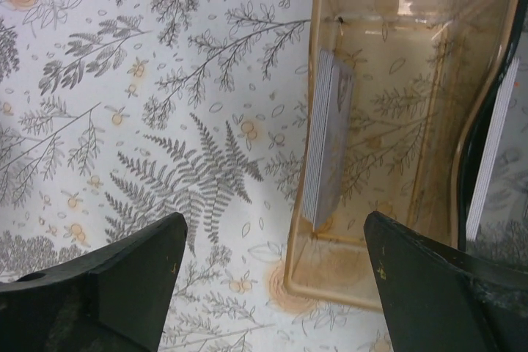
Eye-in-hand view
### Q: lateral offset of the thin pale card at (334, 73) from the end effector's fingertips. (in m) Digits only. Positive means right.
0.029

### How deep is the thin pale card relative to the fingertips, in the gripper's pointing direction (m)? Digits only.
0.058

